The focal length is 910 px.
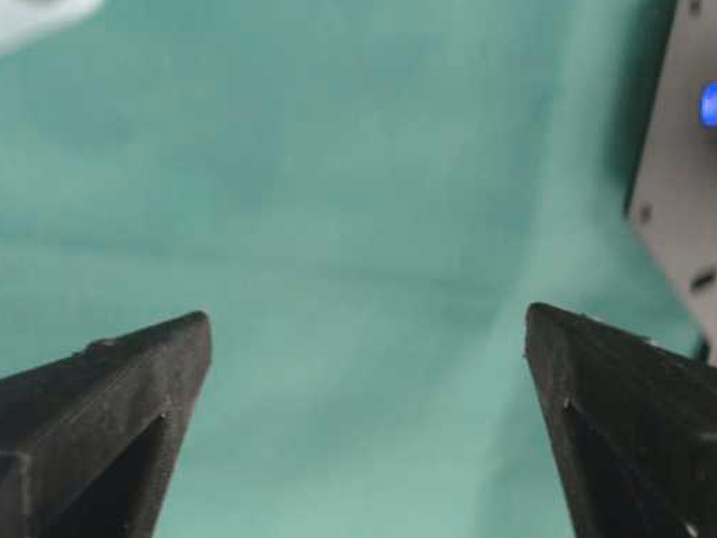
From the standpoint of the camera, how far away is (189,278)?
0.394 meters

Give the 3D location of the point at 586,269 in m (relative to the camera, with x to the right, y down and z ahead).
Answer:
(0.099, 0.000, 0.394)

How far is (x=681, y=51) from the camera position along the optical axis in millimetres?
343

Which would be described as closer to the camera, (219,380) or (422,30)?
(422,30)

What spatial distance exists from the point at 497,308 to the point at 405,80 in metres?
0.108

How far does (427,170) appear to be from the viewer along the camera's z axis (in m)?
0.379

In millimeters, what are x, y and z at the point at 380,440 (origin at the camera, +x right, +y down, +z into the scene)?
(10, 80, 422)

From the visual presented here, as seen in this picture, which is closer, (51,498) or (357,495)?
(51,498)

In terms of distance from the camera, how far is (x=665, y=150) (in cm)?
35.2

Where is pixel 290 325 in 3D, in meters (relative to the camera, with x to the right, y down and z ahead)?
(-0.030, 0.025, 0.403)

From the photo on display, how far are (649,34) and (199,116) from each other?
18.2 centimetres

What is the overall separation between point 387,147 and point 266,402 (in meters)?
0.130

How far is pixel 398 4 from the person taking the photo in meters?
0.355

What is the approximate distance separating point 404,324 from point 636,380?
0.956 feet

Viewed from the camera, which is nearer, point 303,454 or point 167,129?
point 167,129

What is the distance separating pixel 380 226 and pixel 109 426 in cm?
27.3

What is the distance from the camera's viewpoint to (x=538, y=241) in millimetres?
390

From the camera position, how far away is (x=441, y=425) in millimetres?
420

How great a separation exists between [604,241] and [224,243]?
163 mm

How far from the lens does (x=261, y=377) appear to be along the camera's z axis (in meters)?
0.412

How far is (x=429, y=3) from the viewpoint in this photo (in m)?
0.355

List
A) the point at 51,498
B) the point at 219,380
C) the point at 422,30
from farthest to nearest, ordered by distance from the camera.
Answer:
the point at 219,380 → the point at 422,30 → the point at 51,498

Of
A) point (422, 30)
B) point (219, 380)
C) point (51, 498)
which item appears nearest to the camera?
point (51, 498)
